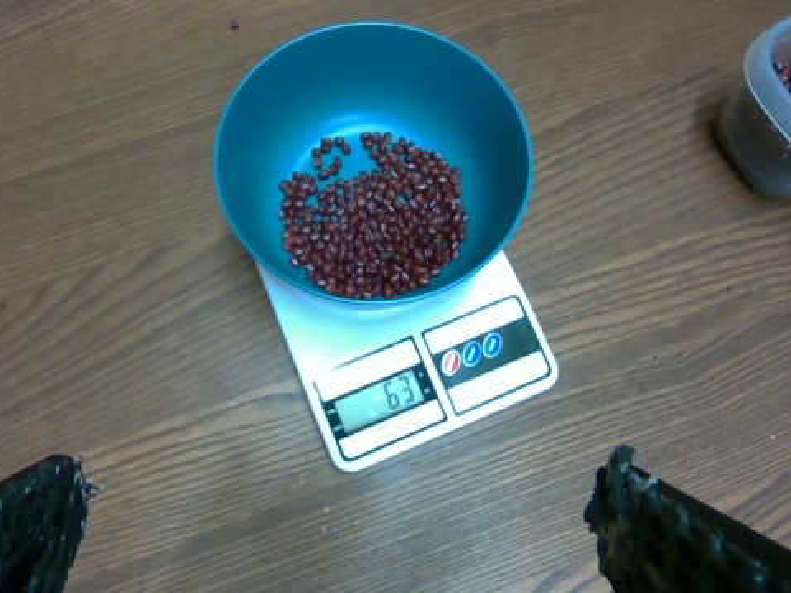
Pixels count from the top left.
[request] How far does the hand need to go straight ahead to be even with the scale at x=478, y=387 in mm?
[reply] 203 mm
[request] gripper has to go right for the bowl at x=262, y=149?
[reply] nope
[request] In the gripper's frame, what's the up/down move from the current aim to the bowl in mm?
[reply] up 11 mm
[request] How far is the bowl beyond where the jaws currently end, along the gripper axis in mm?
[reply] 258 mm
[request] teleop check: sideways distance from claw to the scale in mm?
[reply] right 82 mm
